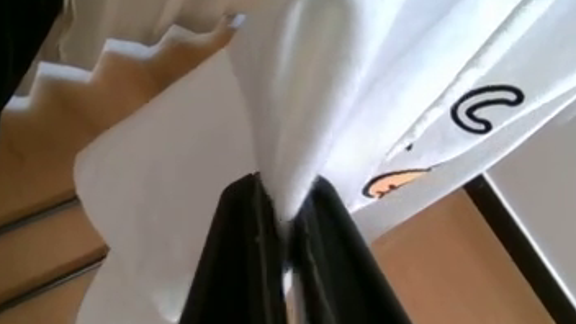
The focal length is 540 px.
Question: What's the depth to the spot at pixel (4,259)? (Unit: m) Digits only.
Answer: 1.138

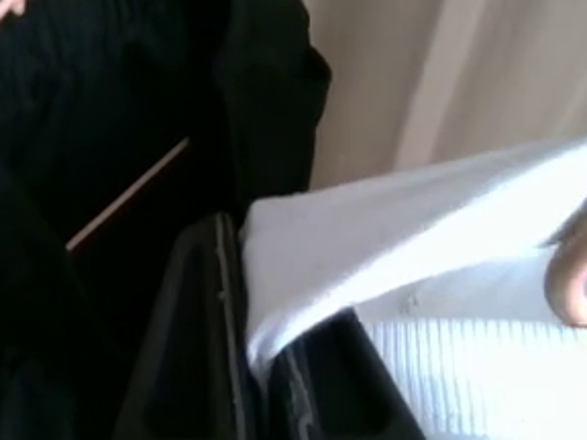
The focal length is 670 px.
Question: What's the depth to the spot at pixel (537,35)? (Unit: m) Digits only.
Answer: 0.864

